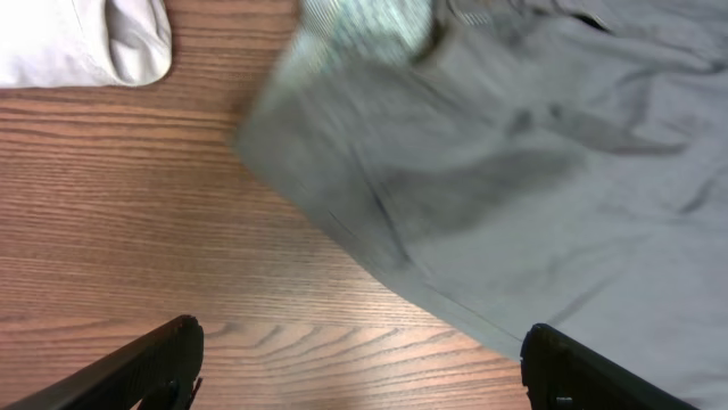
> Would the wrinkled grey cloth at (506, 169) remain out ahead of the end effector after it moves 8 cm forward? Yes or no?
yes
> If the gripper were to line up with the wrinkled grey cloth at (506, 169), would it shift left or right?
right
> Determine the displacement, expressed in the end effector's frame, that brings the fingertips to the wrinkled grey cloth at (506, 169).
10.1 cm right, 2.0 cm down and 17.8 cm forward
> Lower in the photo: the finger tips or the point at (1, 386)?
the point at (1, 386)
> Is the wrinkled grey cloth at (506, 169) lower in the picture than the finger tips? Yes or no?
no
